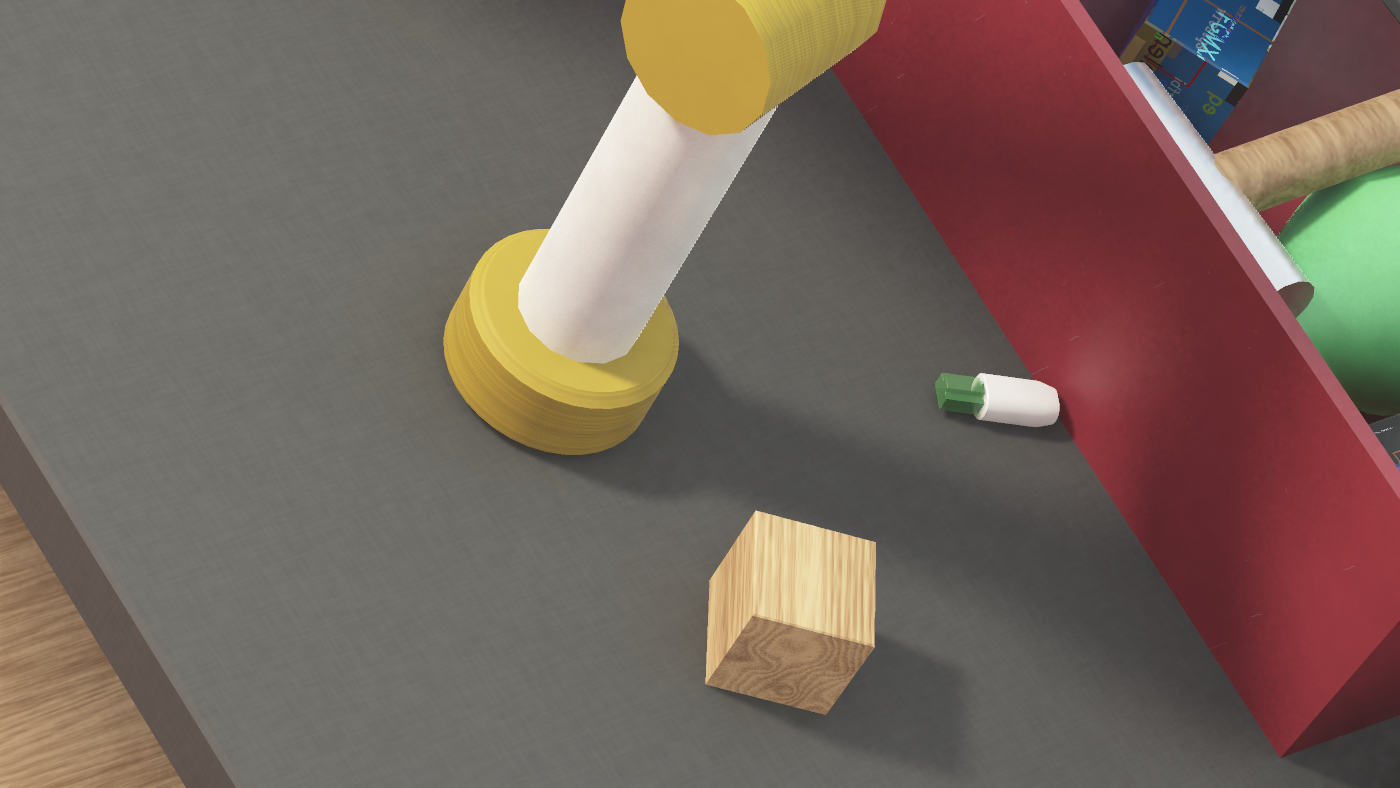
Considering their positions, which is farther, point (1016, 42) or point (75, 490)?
point (1016, 42)

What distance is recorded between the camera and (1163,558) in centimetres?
167.5

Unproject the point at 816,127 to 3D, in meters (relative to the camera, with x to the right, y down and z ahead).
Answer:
(0.043, -0.098, 1.746)

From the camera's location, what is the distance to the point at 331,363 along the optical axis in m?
1.595

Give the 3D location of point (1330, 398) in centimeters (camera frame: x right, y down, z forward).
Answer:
(21.0, 0.2, 158.8)

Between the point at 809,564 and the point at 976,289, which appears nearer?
the point at 809,564

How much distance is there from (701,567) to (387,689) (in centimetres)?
13.2

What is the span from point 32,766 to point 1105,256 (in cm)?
92.8

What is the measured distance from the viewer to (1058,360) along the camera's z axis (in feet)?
5.572

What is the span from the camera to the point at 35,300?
156.4 centimetres

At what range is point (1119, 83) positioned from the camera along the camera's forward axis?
1.640 m

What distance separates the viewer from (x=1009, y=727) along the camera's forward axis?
1611 mm

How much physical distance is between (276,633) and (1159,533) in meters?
0.335

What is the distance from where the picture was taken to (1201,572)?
1661mm

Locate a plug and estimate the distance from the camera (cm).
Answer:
(999,399), 168.2 cm

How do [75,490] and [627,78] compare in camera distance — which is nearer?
[75,490]

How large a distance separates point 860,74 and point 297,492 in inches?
12.29

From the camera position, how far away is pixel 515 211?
1.667m
